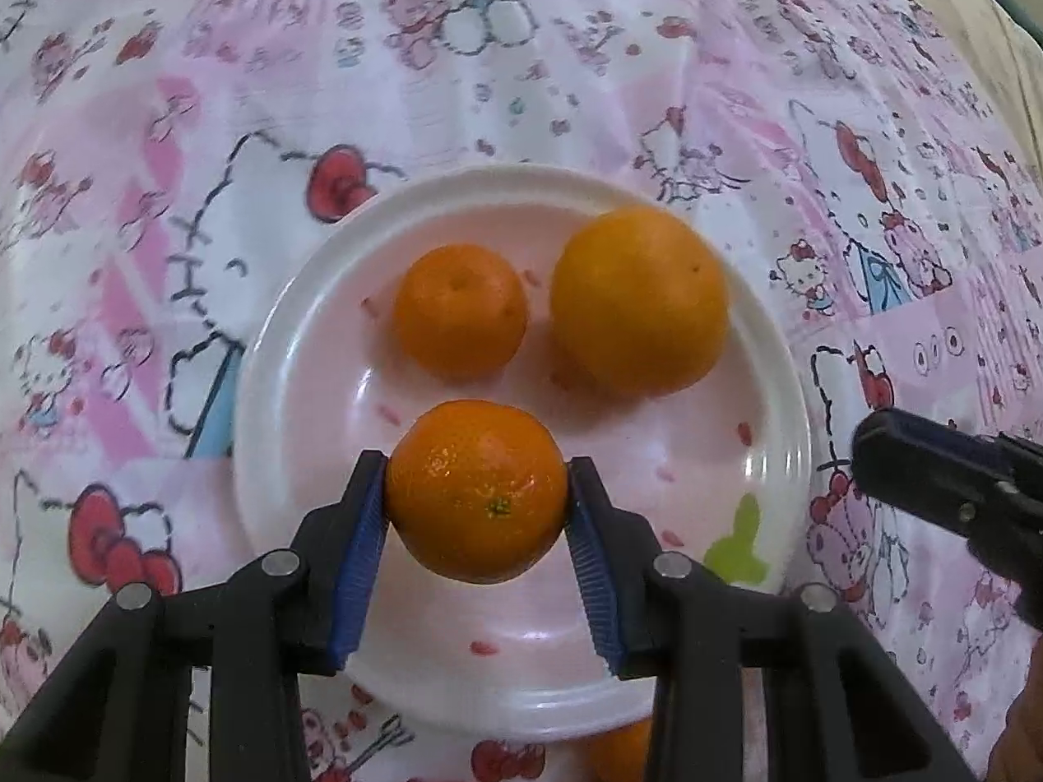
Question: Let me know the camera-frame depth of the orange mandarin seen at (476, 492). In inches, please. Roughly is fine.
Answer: Relative to the camera, the orange mandarin seen at (476, 492) sits at a depth of 4 inches.

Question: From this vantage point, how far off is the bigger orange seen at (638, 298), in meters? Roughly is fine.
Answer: The depth of the bigger orange seen at (638, 298) is 0.15 meters.

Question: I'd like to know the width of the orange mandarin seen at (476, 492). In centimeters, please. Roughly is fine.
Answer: To grasp the orange mandarin seen at (476, 492), the gripper must open about 4 centimeters.

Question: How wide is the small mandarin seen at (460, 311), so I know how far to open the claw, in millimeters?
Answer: The width across the small mandarin seen at (460, 311) works out to 44 millimeters.

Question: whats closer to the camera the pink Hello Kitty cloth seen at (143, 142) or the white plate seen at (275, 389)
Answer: Of the pink Hello Kitty cloth seen at (143, 142) and the white plate seen at (275, 389), the shallower in depth is the white plate.

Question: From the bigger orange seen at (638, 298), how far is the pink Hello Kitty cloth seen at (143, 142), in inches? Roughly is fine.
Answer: The actual distance between the bigger orange seen at (638, 298) and the pink Hello Kitty cloth seen at (143, 142) is close to 8 inches.

